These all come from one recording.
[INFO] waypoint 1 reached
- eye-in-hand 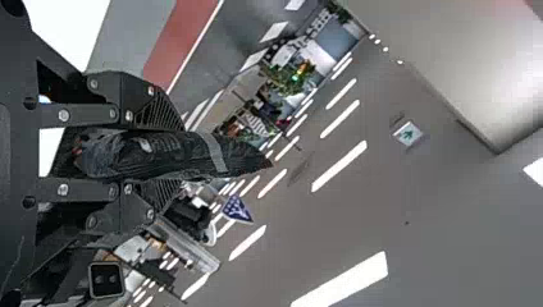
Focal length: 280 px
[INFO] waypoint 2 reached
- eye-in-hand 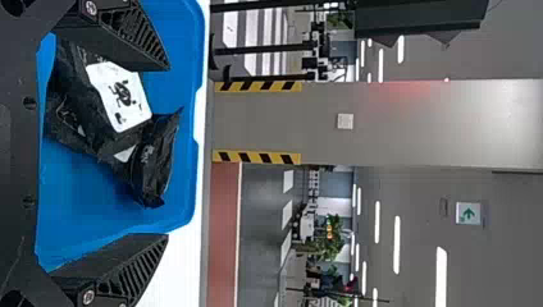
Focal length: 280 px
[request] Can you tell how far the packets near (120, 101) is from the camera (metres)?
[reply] Looks like 0.3 m.
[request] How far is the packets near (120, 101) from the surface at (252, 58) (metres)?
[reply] Approximately 3.5 m.
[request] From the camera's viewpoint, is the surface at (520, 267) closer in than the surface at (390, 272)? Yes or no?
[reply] yes
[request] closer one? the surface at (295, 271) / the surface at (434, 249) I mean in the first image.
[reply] Should be the surface at (434, 249).
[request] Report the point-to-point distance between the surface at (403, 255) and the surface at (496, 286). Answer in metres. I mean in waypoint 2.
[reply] The distance is about 2.6 m.
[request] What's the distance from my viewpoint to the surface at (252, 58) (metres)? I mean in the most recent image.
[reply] Its depth is about 3.6 m.
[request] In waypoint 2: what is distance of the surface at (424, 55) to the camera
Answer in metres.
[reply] 4.4 m.
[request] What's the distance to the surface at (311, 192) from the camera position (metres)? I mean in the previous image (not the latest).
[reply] It's 4.7 m away.
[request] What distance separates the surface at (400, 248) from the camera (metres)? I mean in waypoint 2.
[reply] About 5.4 m.
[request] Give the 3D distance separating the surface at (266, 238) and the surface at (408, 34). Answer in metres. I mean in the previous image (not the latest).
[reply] approx 4.0 m
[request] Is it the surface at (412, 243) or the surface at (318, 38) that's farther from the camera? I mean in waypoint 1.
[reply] The surface at (318, 38) is further.
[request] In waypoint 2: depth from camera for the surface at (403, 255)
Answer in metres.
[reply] About 5.2 m.
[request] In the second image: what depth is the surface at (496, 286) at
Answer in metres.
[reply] Close to 2.6 m.
